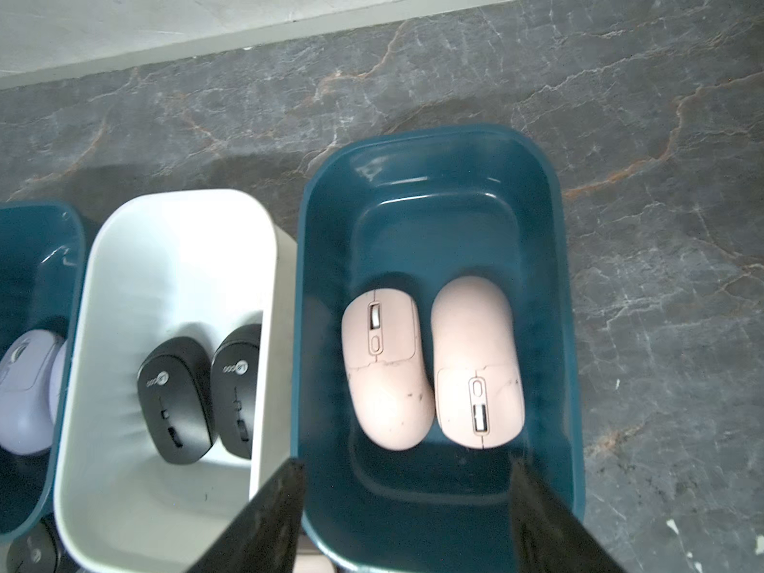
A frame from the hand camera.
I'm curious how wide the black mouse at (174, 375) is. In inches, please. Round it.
2 in, roughly.
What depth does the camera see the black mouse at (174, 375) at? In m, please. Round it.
The camera is 0.26 m from the black mouse at (174, 375).
